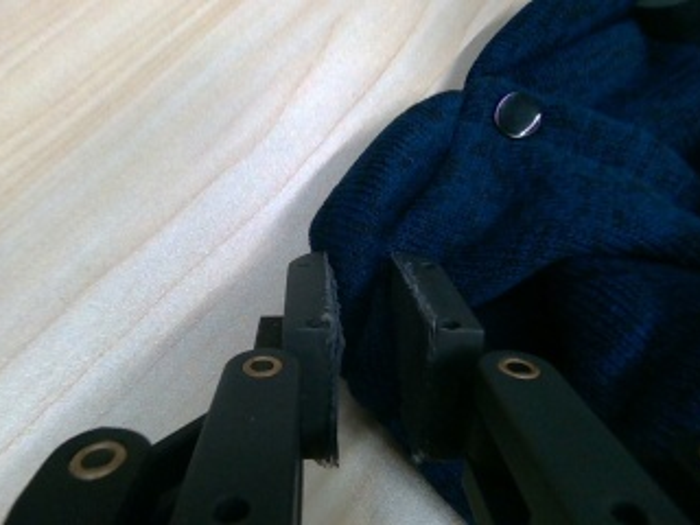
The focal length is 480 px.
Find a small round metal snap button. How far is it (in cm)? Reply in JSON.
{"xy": [517, 114], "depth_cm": 11.3}
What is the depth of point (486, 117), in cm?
11.6
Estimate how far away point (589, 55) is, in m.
0.131
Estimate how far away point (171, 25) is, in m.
0.144
